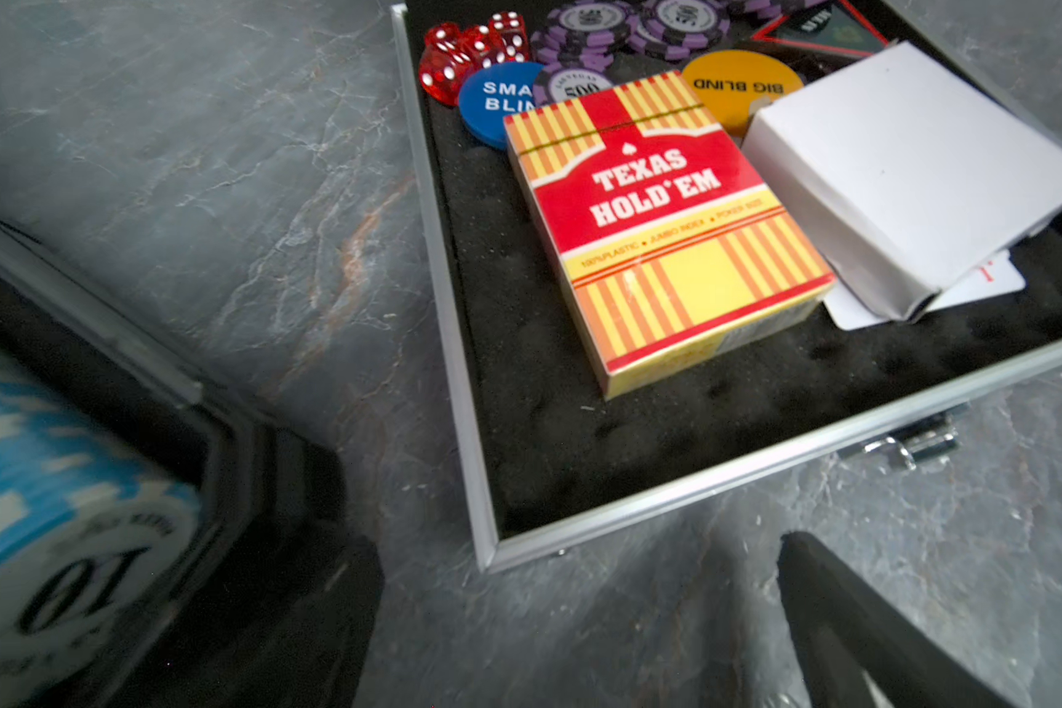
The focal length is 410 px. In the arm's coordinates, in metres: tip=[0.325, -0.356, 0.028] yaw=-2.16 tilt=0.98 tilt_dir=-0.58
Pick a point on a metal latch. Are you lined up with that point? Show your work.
Metal latch: pixel (926, 439)
Where the gripper would land if lowered vertically: (578, 563)
Offset right in the picture ≈ 0.100 m
Offset up in the picture ≈ 0.028 m
Picture right, in the arm's axes = (cos(yaw), sin(yaw)) = (cos(-2.16), sin(-2.16)) = (-0.556, -0.831)
Picture up, in the arm's axes = (-sin(yaw), cos(yaw)) = (0.831, -0.556)
Move = offset right × picture right + offset up × picture up = 0.100 × (-0.556, -0.831) + 0.028 × (0.831, -0.556) = (-0.032, -0.099) m
New position = tip + move = (0.325, -0.356) + (-0.032, -0.099) = (0.293, -0.455) m
Distance to move = √((-0.032)² + (-0.099)²) = 0.104 m
Lined up (within 0.02 m)? 0.104 ≥ 0.02, so no
